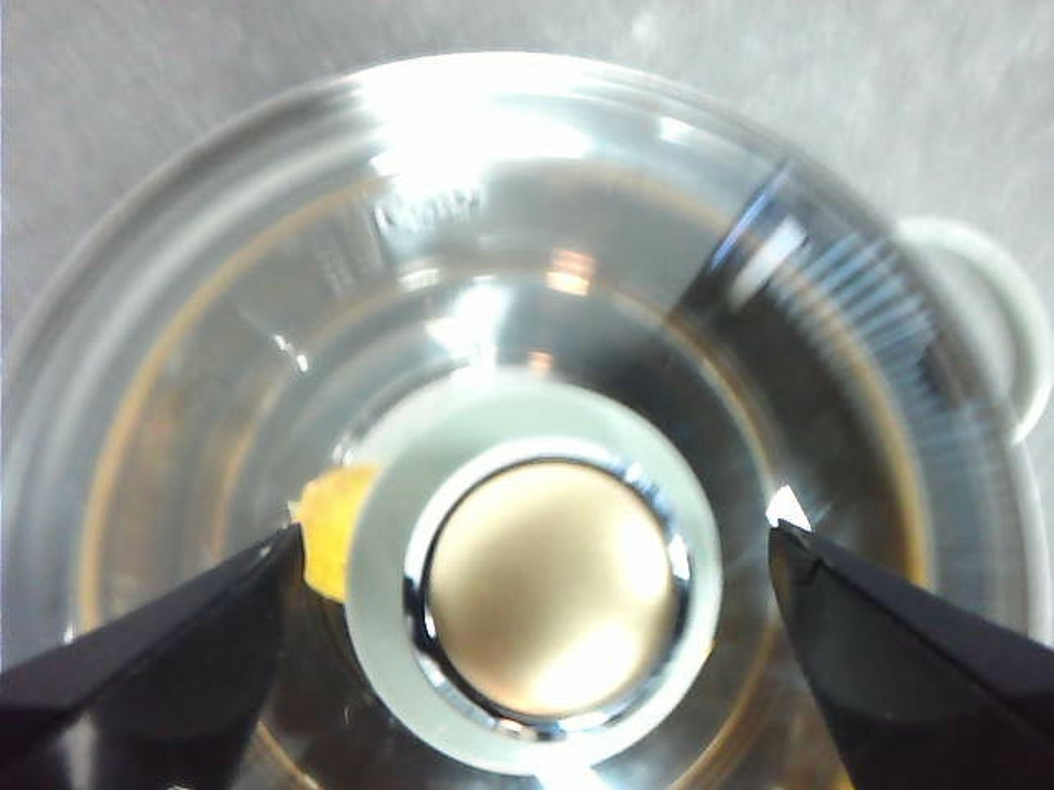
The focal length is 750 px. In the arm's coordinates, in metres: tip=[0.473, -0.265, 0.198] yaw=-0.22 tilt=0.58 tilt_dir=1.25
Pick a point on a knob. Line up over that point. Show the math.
Knob: at (536, 613)
Going straight down, the gripper lands at: (538, 547)
Offset right in the picture ≈ -0.001 m
Offset up in the picture ≈ -0.011 m
Picture right, in the arm's axes = (cos(yaw), sin(yaw)) = (cos(-0.22), sin(-0.22)) = (0.976, -0.218)
Picture up, in the arm's axes = (-sin(yaw), cos(yaw)) = (0.218, 0.976)
Move = offset right × picture right + offset up × picture up = -0.001 × (0.976, -0.218) + (-0.011) × (0.218, 0.976) = (-0.003, -0.011) m
Goal = tip + move = (0.473, -0.265) + (-0.003, -0.011) = (0.470, -0.276) m
Distance to move = √((-0.003)² + (-0.011)²) = 0.011 m
Lined up before the move (within 0.02 m)? 0.011 < 0.02, so yes
